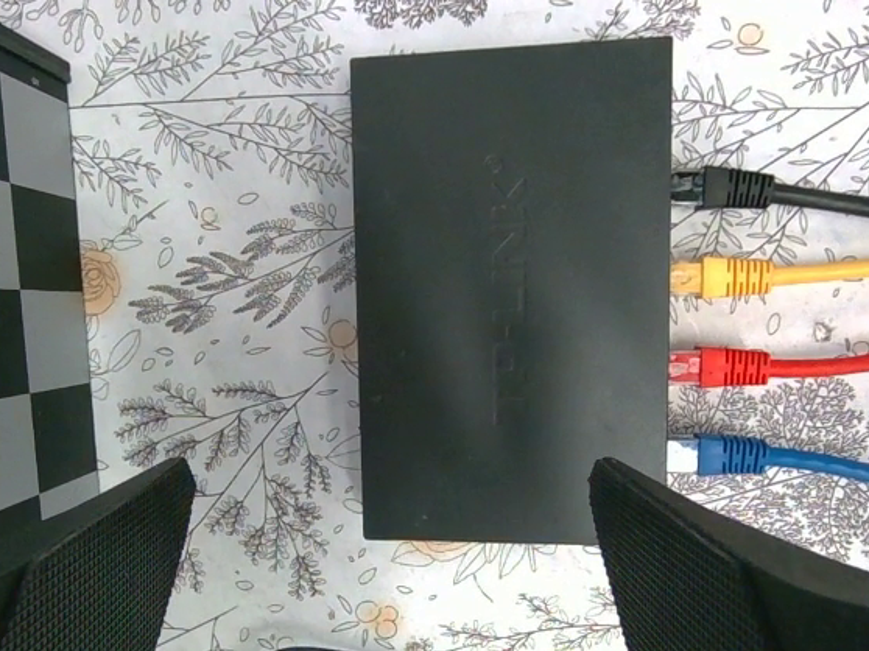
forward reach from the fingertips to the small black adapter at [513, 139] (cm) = 10.9
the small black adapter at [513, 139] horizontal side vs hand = right
